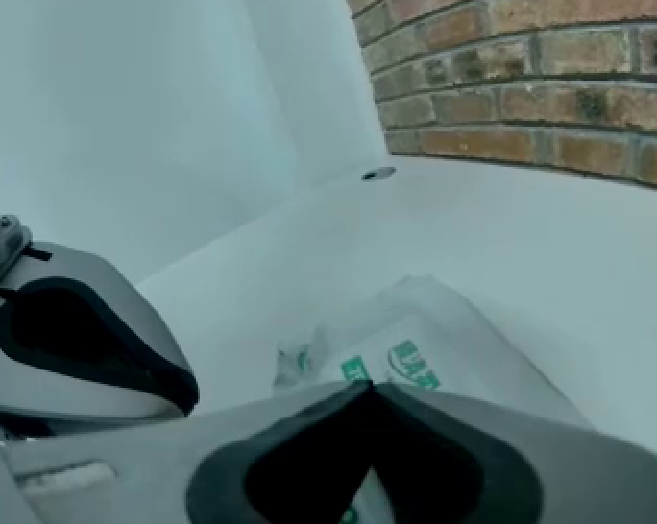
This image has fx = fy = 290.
**Say which is nearer to the lens: the spot at pixel x=575, y=267 or the pack at pixel x=423, y=356.**
The pack at pixel x=423, y=356.

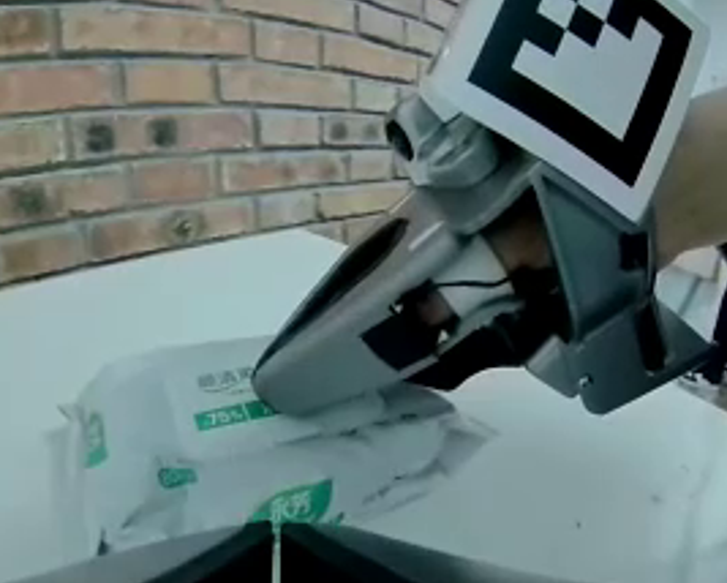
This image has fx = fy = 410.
**Say which is nearer to the lens: the spot at pixel x=600, y=434 or the pack at pixel x=181, y=461.**
The pack at pixel x=181, y=461.

